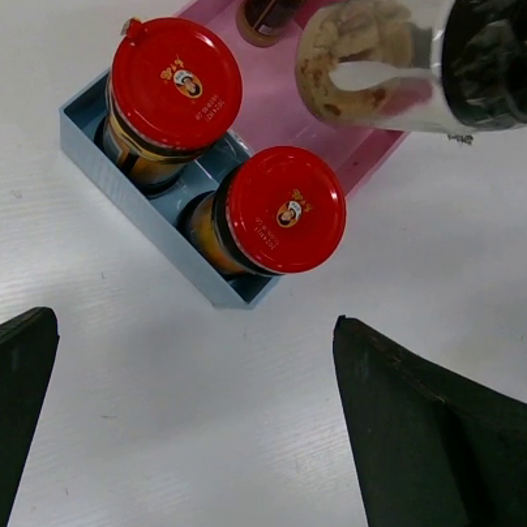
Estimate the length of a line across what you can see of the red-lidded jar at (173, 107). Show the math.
Actual size ≈ 6.2 cm
Edge pixels: (118, 48), (209, 145)
Size in pixels = √((209 − 118)² + (145 − 48)²) = 133 px
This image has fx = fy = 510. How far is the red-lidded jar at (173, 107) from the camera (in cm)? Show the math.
Depth = focal length × actual size / size in pixels = 510 × 6.2 / 133 = 23.8 cm
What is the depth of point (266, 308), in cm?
39.9
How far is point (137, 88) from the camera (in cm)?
24.0
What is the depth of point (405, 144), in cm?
45.1
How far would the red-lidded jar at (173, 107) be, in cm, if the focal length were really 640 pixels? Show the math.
Depth = focal length × actual size / size in pixels = 640 × 6.2 / 133 = 29.8 cm
